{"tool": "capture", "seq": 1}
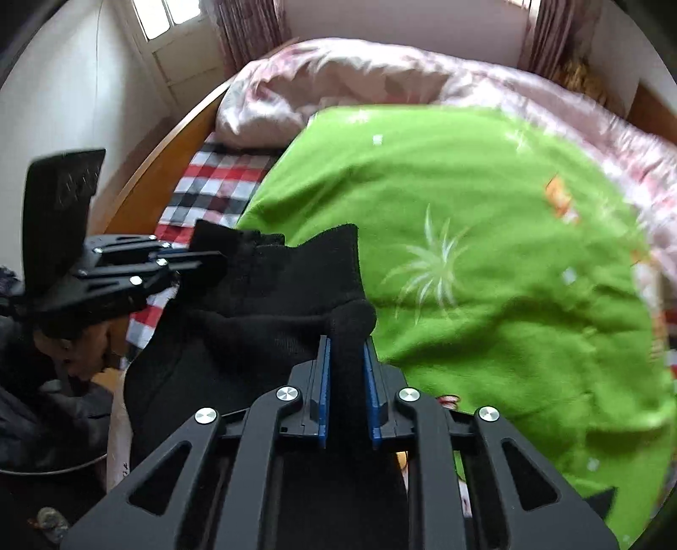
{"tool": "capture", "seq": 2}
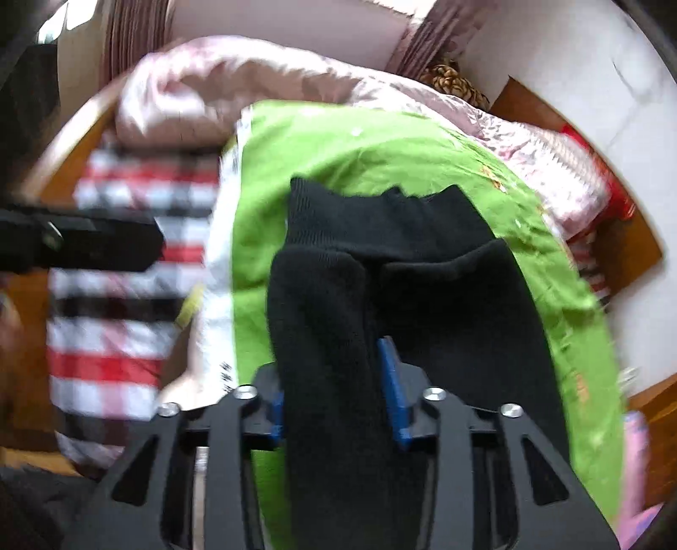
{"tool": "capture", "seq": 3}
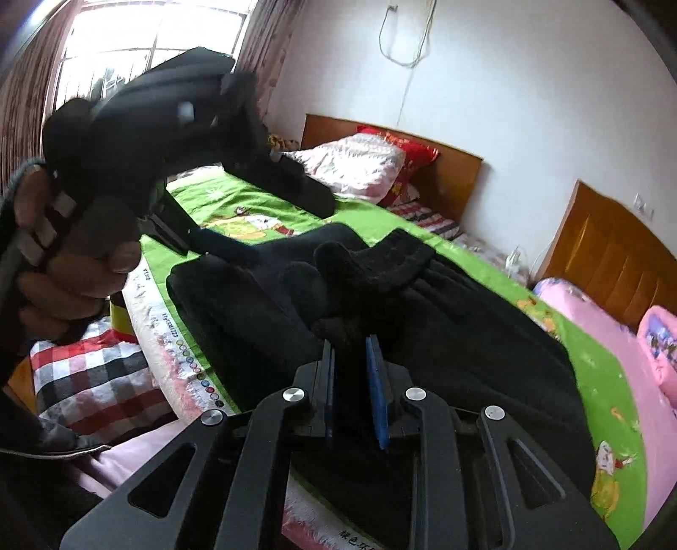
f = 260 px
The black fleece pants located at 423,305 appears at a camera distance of 0.209 m.
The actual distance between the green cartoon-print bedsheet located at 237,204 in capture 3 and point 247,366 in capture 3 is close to 0.367 m.
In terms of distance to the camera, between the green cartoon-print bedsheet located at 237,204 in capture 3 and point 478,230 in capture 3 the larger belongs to point 478,230 in capture 3.
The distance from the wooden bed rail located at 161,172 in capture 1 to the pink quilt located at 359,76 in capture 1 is 0.433 m.
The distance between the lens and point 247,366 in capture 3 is 0.147 m.
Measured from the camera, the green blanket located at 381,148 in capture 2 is 0.216 m away.
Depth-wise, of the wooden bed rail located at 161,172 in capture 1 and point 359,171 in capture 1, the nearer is point 359,171 in capture 1.
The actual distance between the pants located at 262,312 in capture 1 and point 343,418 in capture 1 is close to 0.085 m.
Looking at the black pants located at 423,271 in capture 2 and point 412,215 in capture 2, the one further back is point 412,215 in capture 2.
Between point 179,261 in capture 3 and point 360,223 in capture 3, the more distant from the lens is point 360,223 in capture 3.
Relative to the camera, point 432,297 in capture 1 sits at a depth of 0.153 m.
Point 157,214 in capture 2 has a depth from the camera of 0.310 m.
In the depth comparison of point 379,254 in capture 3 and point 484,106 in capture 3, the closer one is point 379,254 in capture 3.
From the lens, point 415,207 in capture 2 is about 0.166 m away.
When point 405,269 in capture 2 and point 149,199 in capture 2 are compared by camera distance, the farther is point 149,199 in capture 2.
